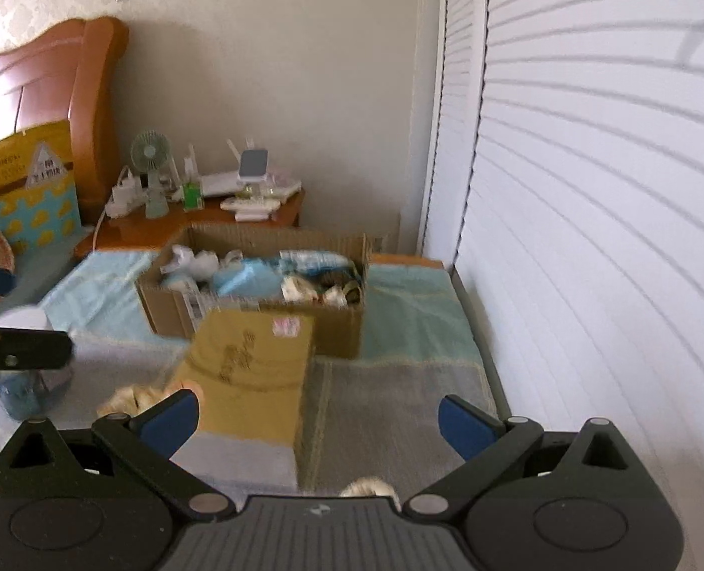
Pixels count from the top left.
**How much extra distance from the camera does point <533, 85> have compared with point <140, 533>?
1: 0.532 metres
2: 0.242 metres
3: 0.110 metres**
2: 0.242 metres

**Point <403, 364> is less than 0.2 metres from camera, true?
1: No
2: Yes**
1: No

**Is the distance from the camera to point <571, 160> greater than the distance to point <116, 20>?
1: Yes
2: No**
2: No

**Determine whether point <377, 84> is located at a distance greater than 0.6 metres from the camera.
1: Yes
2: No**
1: Yes

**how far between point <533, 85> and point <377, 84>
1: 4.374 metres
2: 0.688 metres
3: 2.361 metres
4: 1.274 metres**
2: 0.688 metres

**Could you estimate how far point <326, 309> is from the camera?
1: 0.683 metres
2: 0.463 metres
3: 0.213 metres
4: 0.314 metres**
4: 0.314 metres

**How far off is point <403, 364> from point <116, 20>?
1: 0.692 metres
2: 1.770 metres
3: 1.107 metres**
3: 1.107 metres

